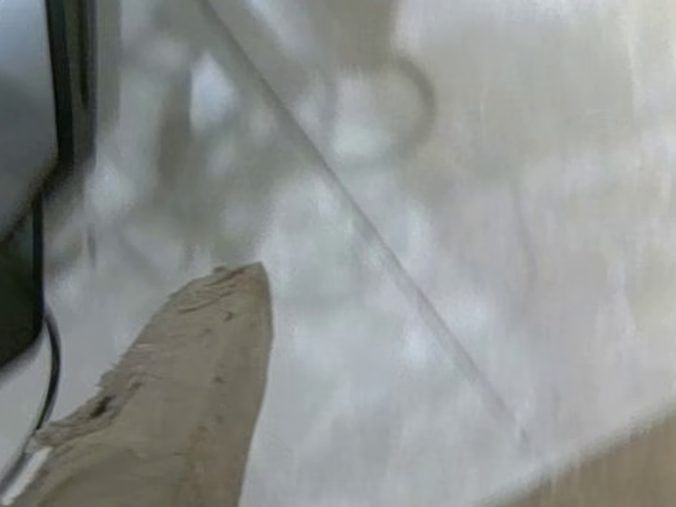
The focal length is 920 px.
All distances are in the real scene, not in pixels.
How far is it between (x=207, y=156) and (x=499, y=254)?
9.52 inches

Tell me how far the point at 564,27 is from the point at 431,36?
0.10m

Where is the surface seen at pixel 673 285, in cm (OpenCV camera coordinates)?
(28.3, 2.6, 74.2)

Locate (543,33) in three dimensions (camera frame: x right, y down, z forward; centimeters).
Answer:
(15.2, -16.2, 67.9)

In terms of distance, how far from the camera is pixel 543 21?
0.68 metres

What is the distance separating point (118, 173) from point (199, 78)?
0.10 metres

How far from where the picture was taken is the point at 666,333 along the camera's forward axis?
75.9cm

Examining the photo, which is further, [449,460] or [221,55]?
[449,460]

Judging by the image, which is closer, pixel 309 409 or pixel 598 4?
pixel 598 4

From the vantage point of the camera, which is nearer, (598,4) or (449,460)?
(598,4)

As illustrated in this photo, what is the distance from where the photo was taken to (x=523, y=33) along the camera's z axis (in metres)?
0.68

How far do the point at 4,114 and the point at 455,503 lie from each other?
54.2cm

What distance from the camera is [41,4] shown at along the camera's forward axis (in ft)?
1.57

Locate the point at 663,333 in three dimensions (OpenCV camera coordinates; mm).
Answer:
(282, 68, 759)

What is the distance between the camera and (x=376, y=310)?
2.552ft

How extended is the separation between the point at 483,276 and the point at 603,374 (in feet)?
0.47

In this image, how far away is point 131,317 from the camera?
80.5 centimetres

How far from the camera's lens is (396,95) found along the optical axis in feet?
2.31

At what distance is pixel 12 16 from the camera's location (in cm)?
48.1

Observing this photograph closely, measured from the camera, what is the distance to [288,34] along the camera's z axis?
694 millimetres

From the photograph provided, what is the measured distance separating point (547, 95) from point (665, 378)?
0.28 meters
